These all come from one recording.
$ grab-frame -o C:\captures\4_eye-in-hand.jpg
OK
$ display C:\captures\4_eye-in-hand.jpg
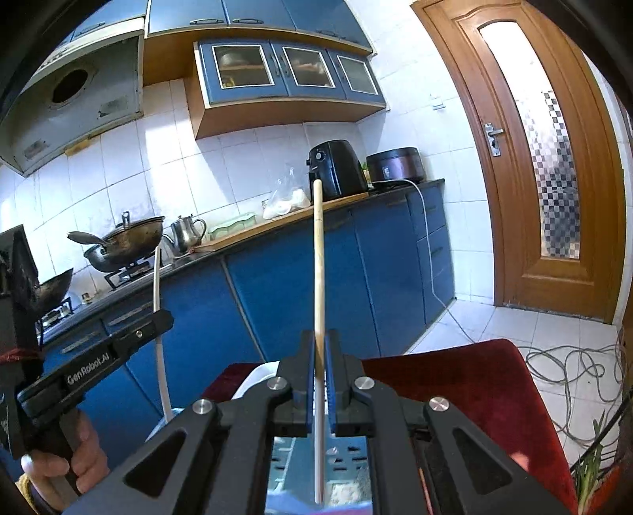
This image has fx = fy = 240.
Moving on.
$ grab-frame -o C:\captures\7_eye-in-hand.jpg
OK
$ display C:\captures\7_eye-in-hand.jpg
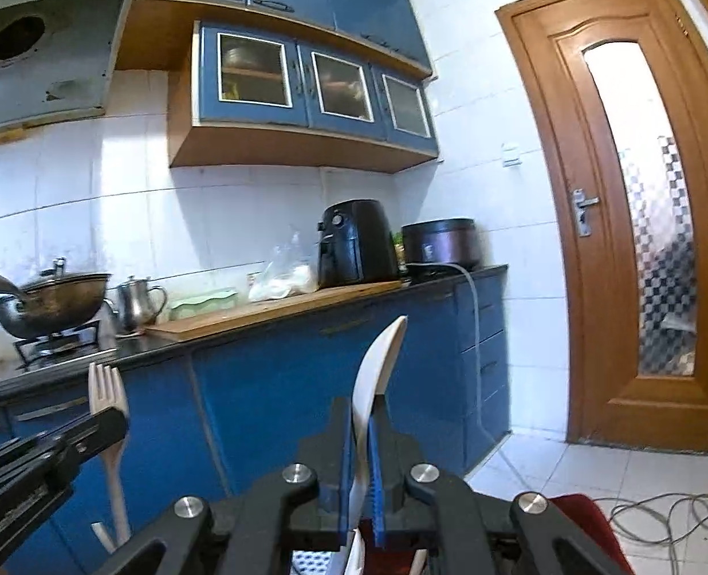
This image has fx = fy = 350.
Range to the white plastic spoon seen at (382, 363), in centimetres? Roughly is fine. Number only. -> 12
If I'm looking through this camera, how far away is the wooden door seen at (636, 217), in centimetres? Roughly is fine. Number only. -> 94
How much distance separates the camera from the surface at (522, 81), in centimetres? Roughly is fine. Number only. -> 116
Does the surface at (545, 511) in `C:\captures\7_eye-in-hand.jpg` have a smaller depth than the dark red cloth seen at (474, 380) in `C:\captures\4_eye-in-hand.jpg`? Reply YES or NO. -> YES.
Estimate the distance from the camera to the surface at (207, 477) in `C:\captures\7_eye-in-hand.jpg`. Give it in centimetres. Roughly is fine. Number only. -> 57
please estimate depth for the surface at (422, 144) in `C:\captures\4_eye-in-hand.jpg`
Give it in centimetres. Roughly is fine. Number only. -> 119
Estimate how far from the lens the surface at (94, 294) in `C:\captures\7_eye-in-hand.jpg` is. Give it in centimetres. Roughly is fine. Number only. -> 62
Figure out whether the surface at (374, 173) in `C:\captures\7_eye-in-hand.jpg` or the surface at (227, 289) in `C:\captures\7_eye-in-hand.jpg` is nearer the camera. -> surface at (227, 289) in `C:\captures\7_eye-in-hand.jpg`
